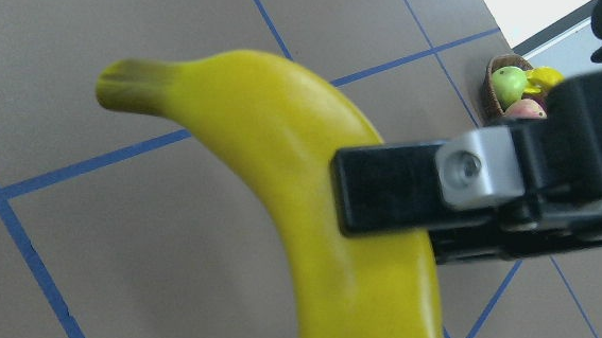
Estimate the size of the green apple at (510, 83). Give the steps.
Physical span: about 7.0 cm
Opposite edges: (502, 68), (518, 99)
Span in the image = sqrt((518 - 502)^2 + (99 - 68)^2) = 35 px
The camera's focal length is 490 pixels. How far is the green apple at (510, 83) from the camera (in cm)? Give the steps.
Distance = focal length * physical span / span in the image = 490 * 7.0 / 35 = 98.0 cm
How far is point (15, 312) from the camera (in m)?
0.35
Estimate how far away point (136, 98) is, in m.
0.15
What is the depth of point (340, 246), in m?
0.13
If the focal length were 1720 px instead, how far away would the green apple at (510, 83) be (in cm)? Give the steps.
Distance = focal length * physical span / span in the image = 1720 * 7.0 / 35 = 344.0 cm
